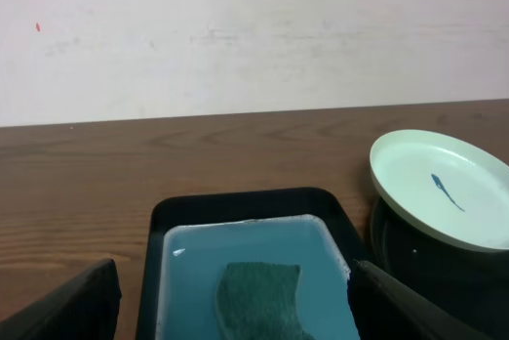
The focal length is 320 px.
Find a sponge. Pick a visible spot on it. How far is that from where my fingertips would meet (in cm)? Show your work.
Where the fingertips would meet: pixel (231, 277), depth ≈ 9.5 cm
Sponge: pixel (259, 301), depth ≈ 24.1 cm
Ahead = object depth − fingertip depth = 24.1 − 9.5 = 14.6 cm
Right of the fingertips ≈ 2.0 cm
Down from the fingertips ≈ 7.0 cm
Straight-line distance = √(ahead² + right² + down²) = √(14.6² + 2.0² + 7.0²) = 16.3 cm
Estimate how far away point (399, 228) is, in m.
0.344
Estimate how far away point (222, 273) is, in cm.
29.1
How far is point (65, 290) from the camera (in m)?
0.071
